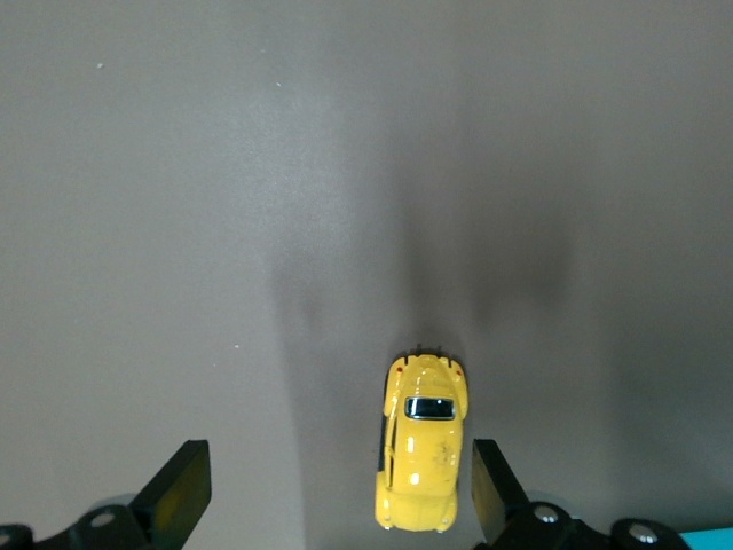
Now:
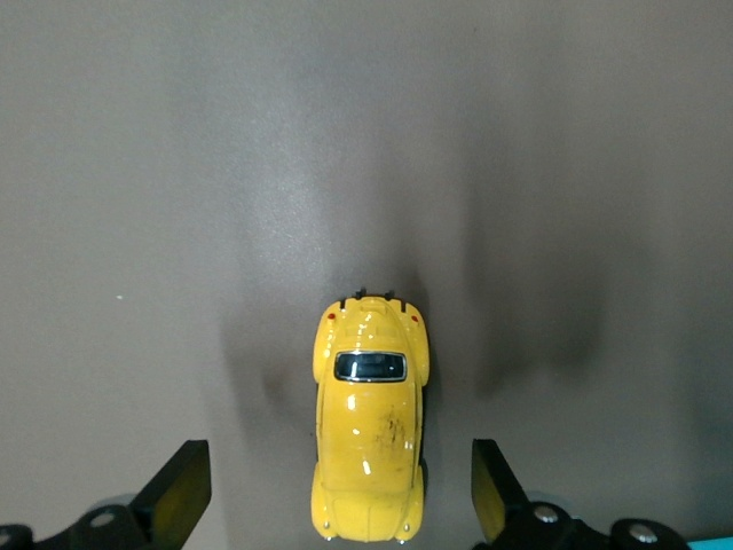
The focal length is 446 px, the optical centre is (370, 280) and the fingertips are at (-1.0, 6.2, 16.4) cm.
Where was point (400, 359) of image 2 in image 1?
[449, 403]
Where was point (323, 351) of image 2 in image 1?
[393, 393]
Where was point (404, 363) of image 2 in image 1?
[453, 406]
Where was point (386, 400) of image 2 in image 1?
[441, 432]
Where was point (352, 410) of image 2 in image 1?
[415, 438]
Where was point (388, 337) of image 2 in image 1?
[441, 387]
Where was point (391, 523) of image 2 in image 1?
[434, 517]
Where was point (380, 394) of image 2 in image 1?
[436, 428]
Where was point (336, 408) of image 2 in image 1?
[403, 436]
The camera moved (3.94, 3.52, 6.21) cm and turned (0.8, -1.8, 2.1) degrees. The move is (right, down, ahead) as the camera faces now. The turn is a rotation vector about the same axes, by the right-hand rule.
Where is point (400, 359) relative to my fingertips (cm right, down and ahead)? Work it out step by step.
In image 1: (449, 403)
Lens distortion: small
Corrected for the turn = (449, 403) rotated by (-0.8, 1.8, -2.1) degrees = (469, 407)
Disparity in x = 469 − 400 = 69 px
Pixels from centre = 469 − 370 = 99 px
Depth = (focal length × move right − pixels from centre × move ahead) / disparity = (446 × 3.94 − 99 × 6.21) / 69 = (1757.24 − 614.79) / 69 = 1142.45 / 69 = 16.6 cm
Right of the camera = (x − centre x) × depth / focal length = (400 − 370) × 16.6 / 446 = 1.1 cm
Down from the camera = (y − centre y) × depth / focal length = (359 − 280) × 16.6 / 446 = 2.9 cm
Offset = (right, down, depth) − fingertips = (1.1, 2.9, 16.6) − (-1.0, 6.2, 16.4) = (2.1, -3.3, 0.2) cm
If I closed now, would that point be between the fingertips? no
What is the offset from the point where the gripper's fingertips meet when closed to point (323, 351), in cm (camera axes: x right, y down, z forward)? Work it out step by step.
In image 1: (393, 393)
Lens distortion: small
Corrected for the turn = (393, 393) rotated by (-0.8, 1.8, -2.1) degrees = (411, 399)
Disparity in x = 411 − 323 = 88 px
Pixels from centre = 411 − 370 = 41 px
Depth = (focal length × move right − pixels from centre × move ahead) / disparity = (446 × 3.94 − 41 × 6.21) / 88 = (1757.24 − 254.61) / 88 = 1502.63 / 88 = 17.1 cm
Right of the camera = (x − centre x) × depth / focal length = (323 − 370) × 17.1 / 446 = -1.8 cm
Down from the camera = (y − centre y) × depth / focal length = (351 − 280) × 17.1 / 446 = 2.7 cm
Offset = (right, down, depth) − fingertips = (-1.8, 2.7, 17.1) − (-1.0, 6.2, 16.4) = (-0.8, -3.5, 0.7) cm
If I closed now, would that point be between the fingertips? no
